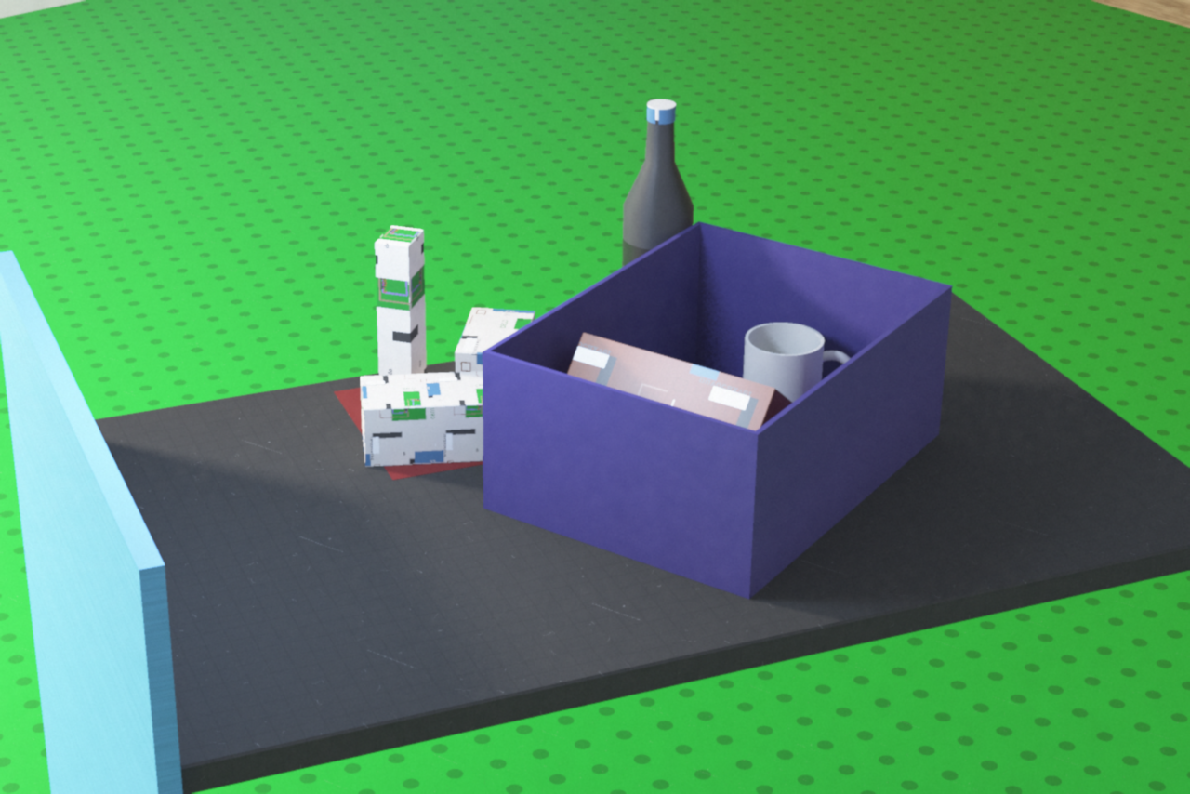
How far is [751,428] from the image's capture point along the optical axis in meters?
2.167

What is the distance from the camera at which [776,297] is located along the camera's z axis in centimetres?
246.4

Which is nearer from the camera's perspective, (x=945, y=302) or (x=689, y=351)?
(x=945, y=302)

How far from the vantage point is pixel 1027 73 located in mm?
5547

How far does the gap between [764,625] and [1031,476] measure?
40.9cm

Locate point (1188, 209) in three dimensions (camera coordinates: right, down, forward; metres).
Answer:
(1.227, -0.387, 4.772)

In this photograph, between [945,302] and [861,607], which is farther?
[945,302]

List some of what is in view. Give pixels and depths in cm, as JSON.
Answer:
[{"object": "box", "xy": [401, 301], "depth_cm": 236.7}]

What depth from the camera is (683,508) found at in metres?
2.122

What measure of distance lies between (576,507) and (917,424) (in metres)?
0.392

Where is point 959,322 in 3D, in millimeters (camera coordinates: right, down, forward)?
(423, -87, 2676)

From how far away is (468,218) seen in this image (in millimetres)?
4669

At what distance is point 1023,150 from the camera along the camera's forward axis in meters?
5.074

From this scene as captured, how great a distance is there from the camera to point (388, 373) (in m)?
2.408

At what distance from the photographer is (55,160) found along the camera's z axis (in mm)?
4931

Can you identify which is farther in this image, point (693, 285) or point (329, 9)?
point (329, 9)

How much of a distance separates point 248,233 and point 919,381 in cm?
248.3

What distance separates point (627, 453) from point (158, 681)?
519 mm
